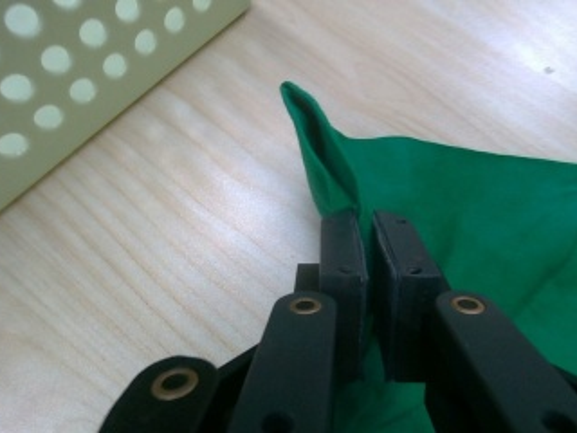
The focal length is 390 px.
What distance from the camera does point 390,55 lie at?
0.174 m

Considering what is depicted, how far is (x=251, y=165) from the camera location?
0.520 ft

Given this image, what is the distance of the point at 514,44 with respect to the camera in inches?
6.75

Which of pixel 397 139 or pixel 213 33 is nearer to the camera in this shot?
pixel 397 139

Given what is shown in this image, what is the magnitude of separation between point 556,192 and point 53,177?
191mm

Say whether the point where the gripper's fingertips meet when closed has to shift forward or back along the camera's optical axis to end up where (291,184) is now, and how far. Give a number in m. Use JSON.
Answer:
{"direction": "forward", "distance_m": 0.042}

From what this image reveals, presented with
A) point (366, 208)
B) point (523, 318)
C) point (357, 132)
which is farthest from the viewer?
point (357, 132)

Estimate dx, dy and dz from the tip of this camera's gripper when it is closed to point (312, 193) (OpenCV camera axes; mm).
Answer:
(-10, -15, 36)

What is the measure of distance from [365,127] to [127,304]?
0.112 meters

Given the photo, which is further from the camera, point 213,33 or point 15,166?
point 213,33

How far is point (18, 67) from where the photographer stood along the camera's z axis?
128 millimetres

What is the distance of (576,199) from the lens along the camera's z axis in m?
0.126

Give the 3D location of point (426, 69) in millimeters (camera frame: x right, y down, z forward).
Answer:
(62, -66, 170)

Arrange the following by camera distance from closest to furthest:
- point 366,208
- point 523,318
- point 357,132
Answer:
point 523,318 → point 366,208 → point 357,132

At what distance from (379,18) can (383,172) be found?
0.290ft

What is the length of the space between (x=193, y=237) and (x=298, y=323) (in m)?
0.093

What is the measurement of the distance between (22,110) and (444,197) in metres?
0.146

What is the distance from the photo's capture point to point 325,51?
178 millimetres

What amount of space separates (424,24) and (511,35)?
41mm

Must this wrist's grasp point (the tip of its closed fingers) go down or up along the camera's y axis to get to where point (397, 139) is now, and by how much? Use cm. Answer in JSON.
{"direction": "up", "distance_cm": 3.7}

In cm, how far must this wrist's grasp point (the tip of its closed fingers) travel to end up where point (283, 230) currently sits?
4.2

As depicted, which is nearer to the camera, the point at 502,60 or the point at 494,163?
the point at 494,163

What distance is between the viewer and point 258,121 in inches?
6.55

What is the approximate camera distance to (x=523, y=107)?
0.158 m

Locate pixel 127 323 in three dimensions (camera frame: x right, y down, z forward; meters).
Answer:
(-0.055, 0.037, 0.139)

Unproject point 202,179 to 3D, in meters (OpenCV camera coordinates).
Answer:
(-0.033, -0.015, 0.158)

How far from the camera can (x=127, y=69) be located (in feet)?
0.519
